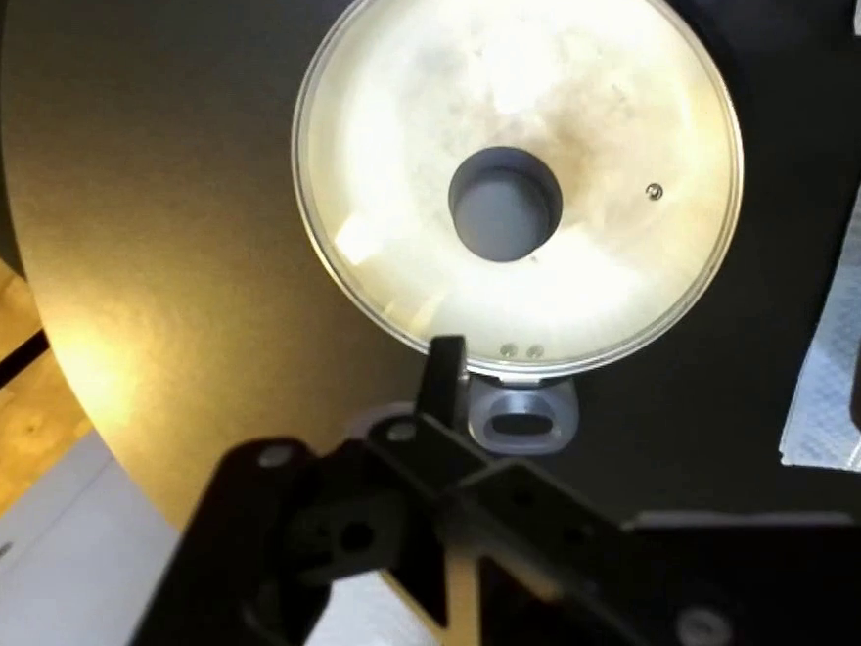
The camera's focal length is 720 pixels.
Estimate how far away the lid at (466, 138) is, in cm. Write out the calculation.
Real size ≈ 26.4 cm
Opposite edges: (307, 74), (728, 243)
Size in pixels = √((728 − 307)² + (243 − 74)²) = 454 px
Depth = focal length × real size / size in pixels = 720 × 26.4 / 454 = 41.9 cm
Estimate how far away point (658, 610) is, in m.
0.071
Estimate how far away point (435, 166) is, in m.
0.492
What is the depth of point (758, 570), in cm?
8.8
